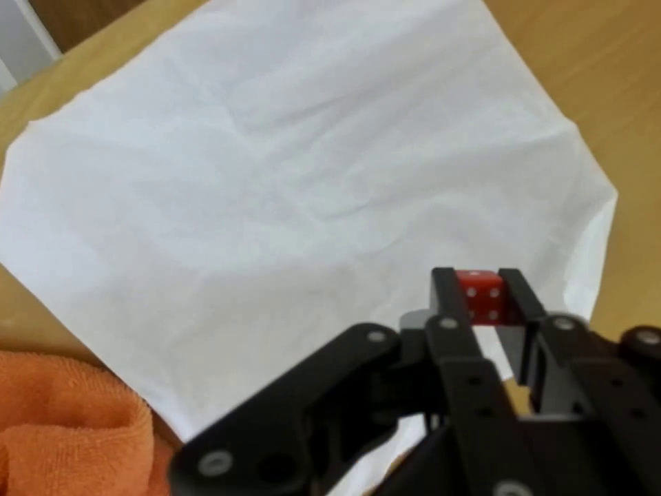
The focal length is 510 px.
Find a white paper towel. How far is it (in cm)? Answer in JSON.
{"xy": [270, 179], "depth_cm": 19.9}
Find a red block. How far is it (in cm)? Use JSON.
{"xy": [485, 297], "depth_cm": 15.6}
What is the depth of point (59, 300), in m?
0.202
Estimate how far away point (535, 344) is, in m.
0.125
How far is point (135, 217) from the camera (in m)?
0.200
